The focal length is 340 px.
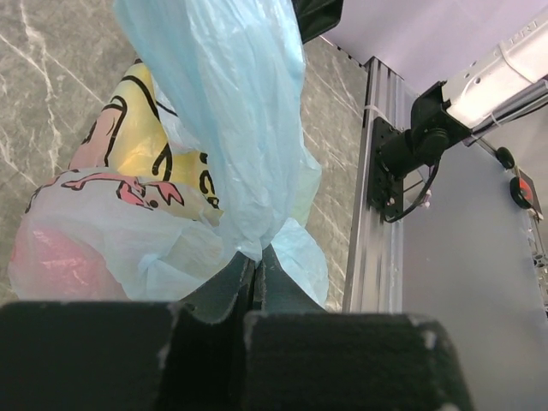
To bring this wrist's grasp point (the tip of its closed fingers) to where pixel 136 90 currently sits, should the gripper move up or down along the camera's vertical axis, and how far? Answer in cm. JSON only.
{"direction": "up", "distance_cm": 11.6}

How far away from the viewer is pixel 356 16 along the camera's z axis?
0.66 meters

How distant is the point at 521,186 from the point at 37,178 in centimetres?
97.6

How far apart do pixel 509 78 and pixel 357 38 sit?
388 millimetres

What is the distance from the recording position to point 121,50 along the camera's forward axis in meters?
0.39

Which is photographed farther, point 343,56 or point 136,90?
point 343,56

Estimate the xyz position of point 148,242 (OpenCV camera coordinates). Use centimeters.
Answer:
(-7.0, 2.0, 18.9)

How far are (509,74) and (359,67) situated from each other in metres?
0.34

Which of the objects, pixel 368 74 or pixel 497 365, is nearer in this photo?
pixel 497 365

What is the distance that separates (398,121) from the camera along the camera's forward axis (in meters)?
0.67

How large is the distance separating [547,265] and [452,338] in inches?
16.35

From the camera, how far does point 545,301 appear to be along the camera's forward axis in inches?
27.18

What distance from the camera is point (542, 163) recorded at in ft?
2.95

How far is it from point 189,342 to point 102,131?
278mm

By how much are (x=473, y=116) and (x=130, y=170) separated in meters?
0.42

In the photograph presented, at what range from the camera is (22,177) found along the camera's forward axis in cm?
28.3

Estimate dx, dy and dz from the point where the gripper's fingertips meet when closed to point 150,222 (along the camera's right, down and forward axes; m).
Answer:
(-0.066, -0.009, 0.048)

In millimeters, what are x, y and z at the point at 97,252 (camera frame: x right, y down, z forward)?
(-98, 25, 186)

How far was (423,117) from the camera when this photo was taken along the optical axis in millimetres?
466

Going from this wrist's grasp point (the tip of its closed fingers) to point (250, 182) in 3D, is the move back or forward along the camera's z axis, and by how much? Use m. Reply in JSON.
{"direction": "back", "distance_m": 0.037}

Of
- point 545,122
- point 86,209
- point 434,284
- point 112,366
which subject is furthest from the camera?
point 545,122

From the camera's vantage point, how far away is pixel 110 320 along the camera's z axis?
3.3 cm

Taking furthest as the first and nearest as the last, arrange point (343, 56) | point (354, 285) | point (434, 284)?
point (343, 56), point (434, 284), point (354, 285)

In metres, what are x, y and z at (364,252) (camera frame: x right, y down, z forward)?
(0.127, 0.062, 0.464)

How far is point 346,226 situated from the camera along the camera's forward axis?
1.532 feet

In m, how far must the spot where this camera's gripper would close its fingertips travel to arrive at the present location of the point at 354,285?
0.31

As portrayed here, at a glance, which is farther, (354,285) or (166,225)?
(354,285)
